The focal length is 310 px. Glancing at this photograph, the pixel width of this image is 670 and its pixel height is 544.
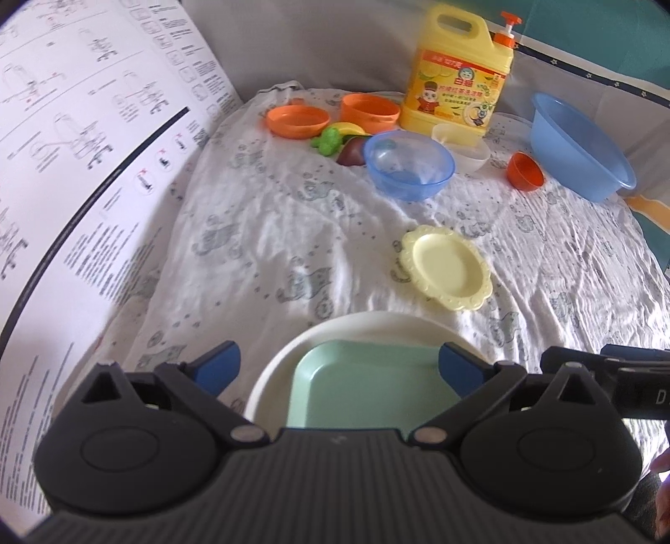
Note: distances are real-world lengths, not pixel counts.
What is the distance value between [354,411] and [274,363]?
63 mm

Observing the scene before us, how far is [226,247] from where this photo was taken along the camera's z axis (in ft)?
0.919

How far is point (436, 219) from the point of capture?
0.331 m

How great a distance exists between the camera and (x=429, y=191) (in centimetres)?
31.5

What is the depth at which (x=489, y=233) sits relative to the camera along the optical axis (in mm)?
337

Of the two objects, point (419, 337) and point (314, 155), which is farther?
point (314, 155)

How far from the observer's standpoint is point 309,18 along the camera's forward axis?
0.450 meters

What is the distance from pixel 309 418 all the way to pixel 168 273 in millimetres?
181

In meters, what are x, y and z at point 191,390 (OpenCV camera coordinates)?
(-0.041, 0.034, 0.076)

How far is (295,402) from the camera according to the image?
0.187m

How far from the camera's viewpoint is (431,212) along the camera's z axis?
33.4cm

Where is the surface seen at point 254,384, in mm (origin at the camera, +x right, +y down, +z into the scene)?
(-59, 82, 205)

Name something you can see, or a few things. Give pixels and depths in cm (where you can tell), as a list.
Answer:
- yellow scalloped plate [446, 268]: 28.4 cm
- small orange cup [526, 172]: 41.3 cm
- yellow detergent jug [459, 90]: 39.4 cm
- larger cream round plate [377, 324]: 22.8 cm
- blue bowl [408, 165]: 39.2 cm
- clear bowl [463, 144]

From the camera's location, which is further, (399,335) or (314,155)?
(314,155)

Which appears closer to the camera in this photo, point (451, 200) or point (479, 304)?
point (479, 304)

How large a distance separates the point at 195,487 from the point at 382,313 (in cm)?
19.9

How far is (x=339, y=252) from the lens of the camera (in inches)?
11.18

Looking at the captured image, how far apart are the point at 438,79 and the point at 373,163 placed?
0.203m
